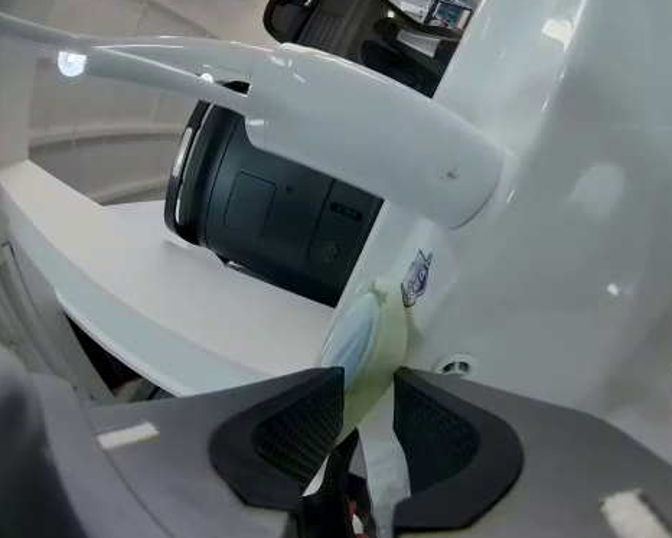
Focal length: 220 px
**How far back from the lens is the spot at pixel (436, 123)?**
Maybe 7.2 cm.

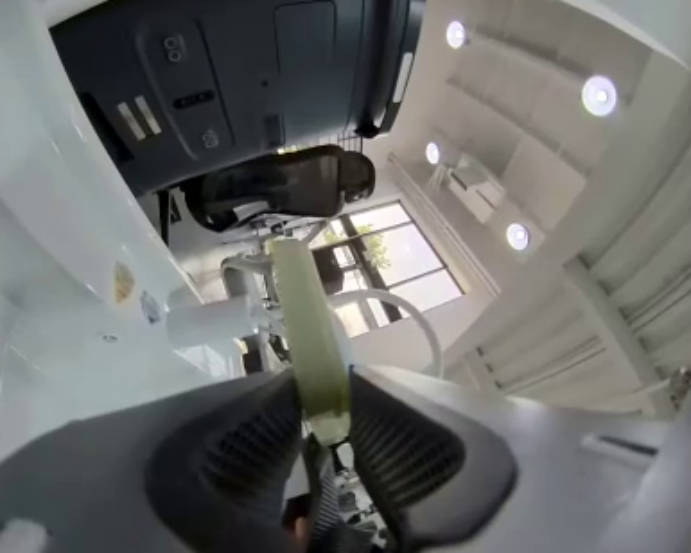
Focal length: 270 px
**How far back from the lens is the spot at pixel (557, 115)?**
Maybe 356.9 cm.

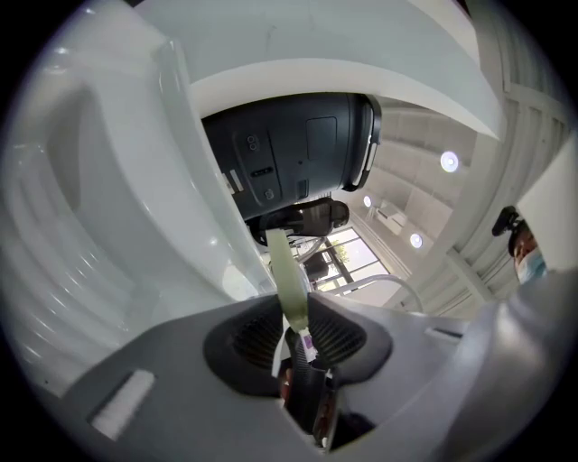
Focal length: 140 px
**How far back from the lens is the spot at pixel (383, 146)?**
Maybe 449.6 cm.

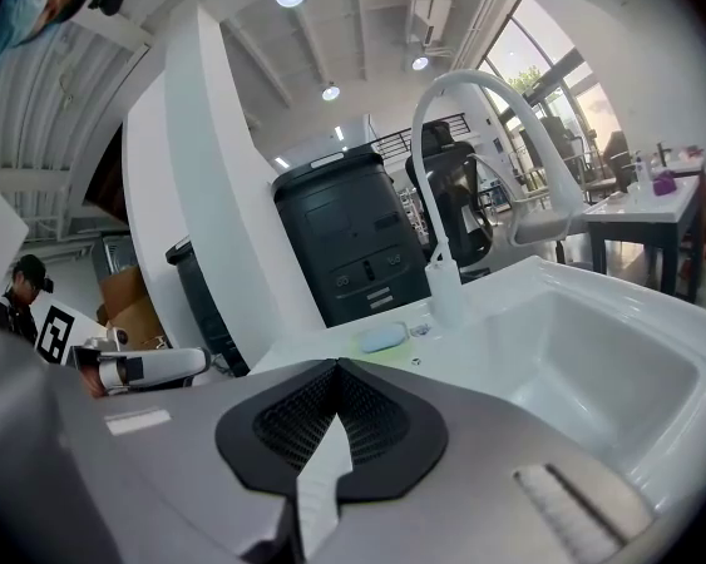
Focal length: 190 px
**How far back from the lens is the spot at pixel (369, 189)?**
Maybe 71.8 cm.

